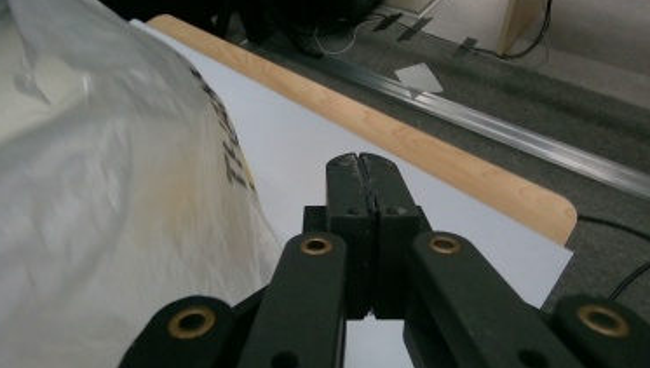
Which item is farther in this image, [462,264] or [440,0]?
[440,0]

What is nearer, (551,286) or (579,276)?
(551,286)

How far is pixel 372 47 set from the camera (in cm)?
170.4

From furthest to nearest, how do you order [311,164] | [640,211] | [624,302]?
[640,211]
[624,302]
[311,164]

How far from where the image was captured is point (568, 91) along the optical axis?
1359 mm

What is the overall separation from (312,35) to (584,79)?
1.172m

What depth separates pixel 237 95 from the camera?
0.546 m

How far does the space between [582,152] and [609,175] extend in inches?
4.12

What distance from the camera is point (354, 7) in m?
1.719

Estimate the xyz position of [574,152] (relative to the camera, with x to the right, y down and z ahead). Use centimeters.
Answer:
(81.0, -10.2, 120.0)

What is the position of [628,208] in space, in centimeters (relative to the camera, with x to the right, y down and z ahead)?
(88.7, 7.1, 107.7)

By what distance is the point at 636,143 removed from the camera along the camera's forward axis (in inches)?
46.58

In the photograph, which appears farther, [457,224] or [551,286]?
[457,224]

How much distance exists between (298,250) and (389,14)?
78.25 inches

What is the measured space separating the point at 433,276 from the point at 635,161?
56.94 inches

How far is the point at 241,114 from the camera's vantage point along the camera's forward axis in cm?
51.9

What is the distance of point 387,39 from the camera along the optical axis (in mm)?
1721

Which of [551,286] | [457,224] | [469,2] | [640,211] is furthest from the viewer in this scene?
[469,2]

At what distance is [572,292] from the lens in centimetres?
98.6

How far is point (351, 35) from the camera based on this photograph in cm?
178.5

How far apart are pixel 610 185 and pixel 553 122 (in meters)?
0.282

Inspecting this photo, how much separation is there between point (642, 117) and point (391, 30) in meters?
1.050

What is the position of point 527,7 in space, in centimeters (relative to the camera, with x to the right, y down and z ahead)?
(78.4, -68.3, 142.1)
